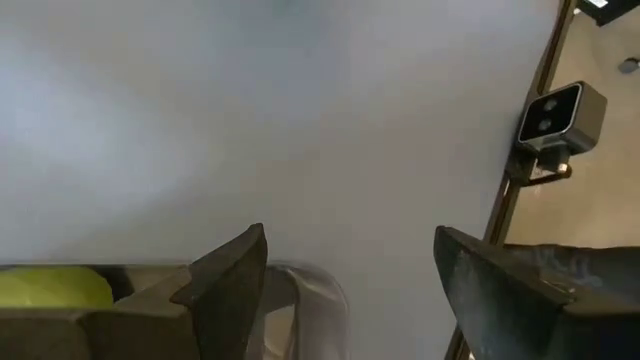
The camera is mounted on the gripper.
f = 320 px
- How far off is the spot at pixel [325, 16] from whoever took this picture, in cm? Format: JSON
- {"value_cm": 25.0}
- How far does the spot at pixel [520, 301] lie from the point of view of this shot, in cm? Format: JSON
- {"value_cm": 6.6}
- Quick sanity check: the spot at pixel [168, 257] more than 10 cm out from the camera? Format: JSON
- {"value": true}
